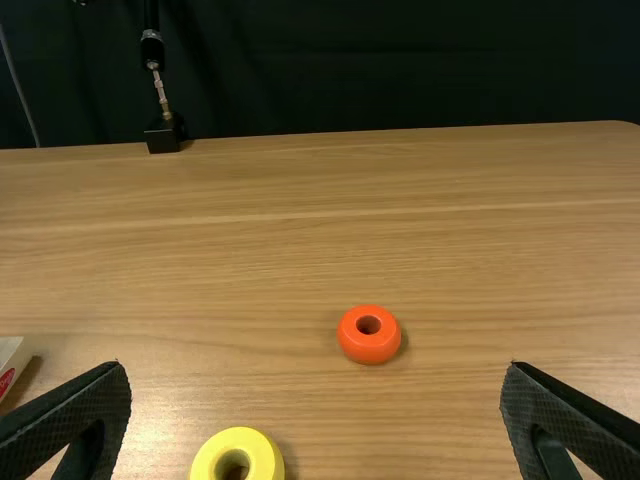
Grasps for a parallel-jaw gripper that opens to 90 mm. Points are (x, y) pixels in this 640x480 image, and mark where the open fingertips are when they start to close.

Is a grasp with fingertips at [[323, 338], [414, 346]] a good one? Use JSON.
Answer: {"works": true}

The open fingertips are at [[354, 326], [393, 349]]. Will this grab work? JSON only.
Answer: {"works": false, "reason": "too_narrow"}

